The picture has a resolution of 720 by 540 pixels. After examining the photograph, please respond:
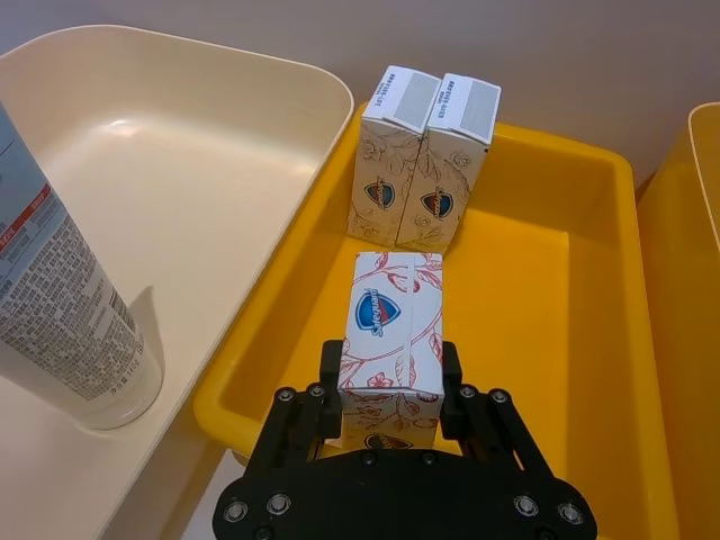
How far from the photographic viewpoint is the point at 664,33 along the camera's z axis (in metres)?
0.236

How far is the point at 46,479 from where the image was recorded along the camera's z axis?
0.213m

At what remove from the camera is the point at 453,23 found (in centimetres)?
26.6

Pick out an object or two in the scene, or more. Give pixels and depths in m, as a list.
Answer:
- white carton [393,332]: 0.154 m
- small yellow bin [564,336]: 0.277 m

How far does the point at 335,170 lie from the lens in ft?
0.845

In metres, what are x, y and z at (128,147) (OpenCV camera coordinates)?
(-0.196, -0.103, 0.369)

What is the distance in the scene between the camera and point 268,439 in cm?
13.2

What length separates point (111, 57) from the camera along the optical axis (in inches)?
13.79

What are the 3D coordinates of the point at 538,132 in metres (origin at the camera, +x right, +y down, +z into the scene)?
(0.119, -0.093, 0.298)

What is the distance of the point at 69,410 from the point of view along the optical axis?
0.201 m

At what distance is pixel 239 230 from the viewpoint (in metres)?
0.320

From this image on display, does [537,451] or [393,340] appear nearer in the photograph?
[537,451]

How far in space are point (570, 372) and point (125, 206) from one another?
1.070ft

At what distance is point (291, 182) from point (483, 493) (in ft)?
0.933

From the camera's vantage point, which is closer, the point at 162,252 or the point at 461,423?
the point at 461,423

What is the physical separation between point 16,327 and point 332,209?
15.7 cm

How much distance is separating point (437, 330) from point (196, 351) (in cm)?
16.5

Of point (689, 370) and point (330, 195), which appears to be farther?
point (330, 195)
